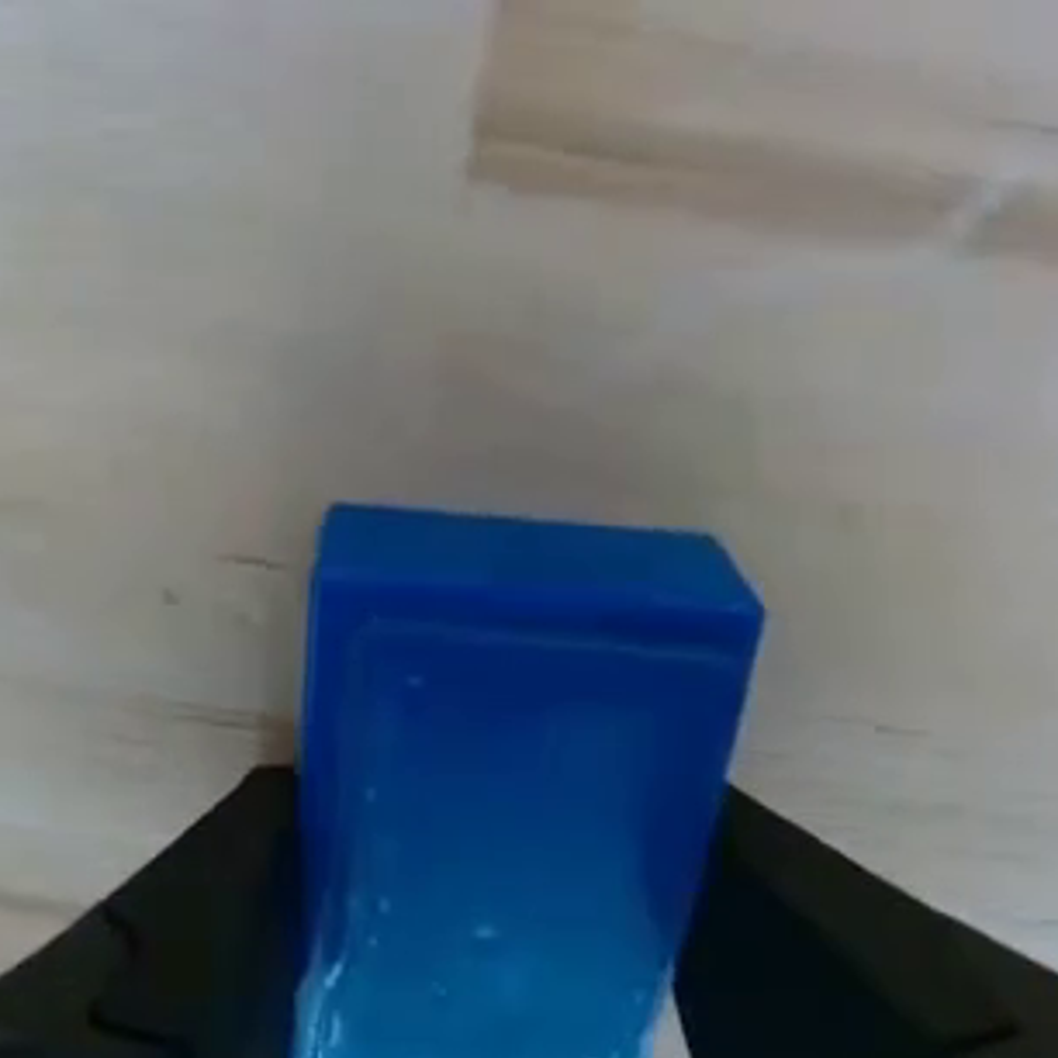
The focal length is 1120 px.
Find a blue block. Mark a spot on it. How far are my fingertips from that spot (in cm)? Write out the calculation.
Where the fingertips would meet: pixel (484, 819), depth ~ 10.9 cm
Blue block: pixel (527, 644), depth ~ 8.3 cm
Forward = object depth - fingertip depth = 8.3 - 10.9 = -2.6 cm
Right of the fingertips ~ 0.1 cm
Down from the fingertips ~ -1.7 cm
Total distance = sqrt(forward**2 + right**2 + down**2) = sqrt((-2.6)**2 + 0.1**2 + (-1.7)**2) = 3.1 cm
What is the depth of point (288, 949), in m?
0.09
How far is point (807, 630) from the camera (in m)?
0.10
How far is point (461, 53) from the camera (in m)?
0.08
